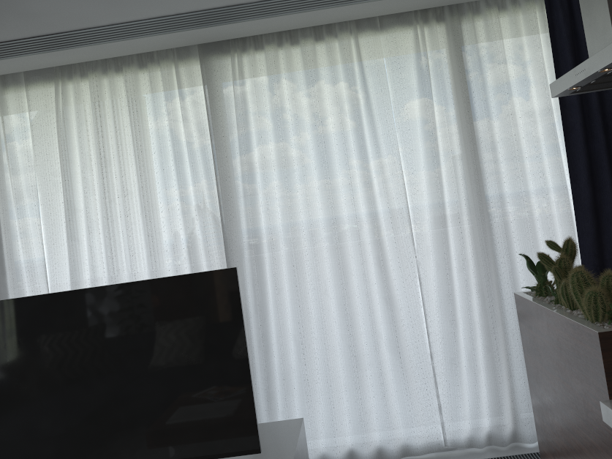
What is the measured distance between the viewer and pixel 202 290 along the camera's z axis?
2.51 m

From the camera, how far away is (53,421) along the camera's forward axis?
2566 millimetres

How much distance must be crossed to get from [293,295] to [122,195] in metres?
1.19

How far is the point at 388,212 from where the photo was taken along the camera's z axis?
376 centimetres

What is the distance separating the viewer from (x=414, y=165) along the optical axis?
12.3 feet

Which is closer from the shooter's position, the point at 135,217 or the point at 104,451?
the point at 104,451

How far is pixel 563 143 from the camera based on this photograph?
3.71 metres

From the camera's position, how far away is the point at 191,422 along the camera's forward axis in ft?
8.29

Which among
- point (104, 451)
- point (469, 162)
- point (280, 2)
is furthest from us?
point (469, 162)

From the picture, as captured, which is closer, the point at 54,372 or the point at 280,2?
the point at 54,372

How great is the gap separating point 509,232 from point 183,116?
80.3 inches

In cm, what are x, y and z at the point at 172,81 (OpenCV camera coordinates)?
(-81, -89, 387)

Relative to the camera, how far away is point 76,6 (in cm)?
292

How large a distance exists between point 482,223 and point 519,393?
0.99 metres

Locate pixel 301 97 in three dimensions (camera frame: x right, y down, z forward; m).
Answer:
(-0.03, -0.79, 3.84)

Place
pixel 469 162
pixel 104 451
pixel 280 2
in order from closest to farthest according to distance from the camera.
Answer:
pixel 104 451 → pixel 280 2 → pixel 469 162

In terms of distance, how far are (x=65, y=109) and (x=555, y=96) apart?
280 centimetres

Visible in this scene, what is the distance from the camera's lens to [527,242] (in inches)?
146

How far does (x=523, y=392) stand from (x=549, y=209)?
105 centimetres

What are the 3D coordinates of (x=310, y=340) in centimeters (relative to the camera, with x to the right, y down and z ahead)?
(3, 64, 383)

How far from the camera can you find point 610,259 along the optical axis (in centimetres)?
366

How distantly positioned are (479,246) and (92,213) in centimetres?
231

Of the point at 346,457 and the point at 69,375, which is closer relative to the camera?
the point at 69,375
